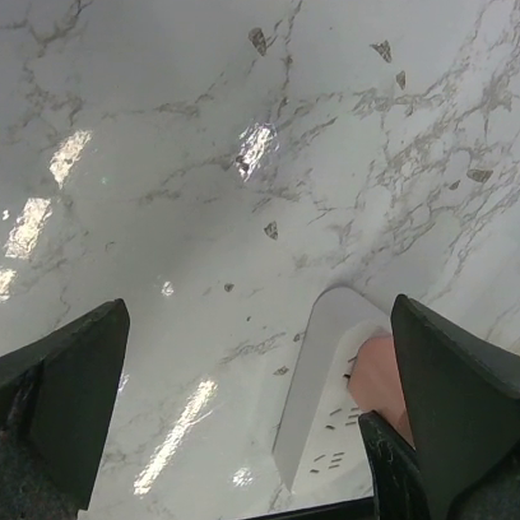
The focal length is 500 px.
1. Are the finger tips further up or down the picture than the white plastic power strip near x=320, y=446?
Up
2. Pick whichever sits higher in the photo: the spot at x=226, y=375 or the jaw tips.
The jaw tips
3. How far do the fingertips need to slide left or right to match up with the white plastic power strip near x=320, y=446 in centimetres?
3.6 cm to the right
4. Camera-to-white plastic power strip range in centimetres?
About 30.3 cm
